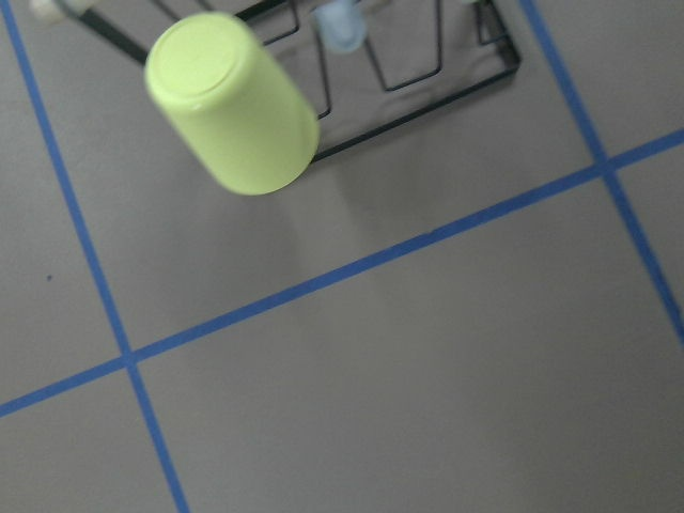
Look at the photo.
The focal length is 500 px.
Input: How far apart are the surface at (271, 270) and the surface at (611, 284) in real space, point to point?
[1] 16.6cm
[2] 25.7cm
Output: 2
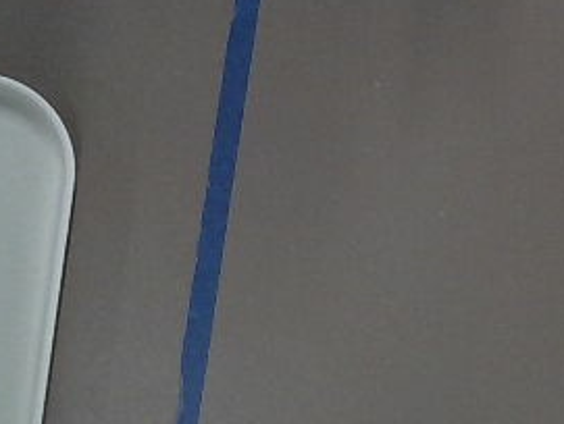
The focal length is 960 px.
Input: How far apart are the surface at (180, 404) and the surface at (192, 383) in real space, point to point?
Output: 0.9cm
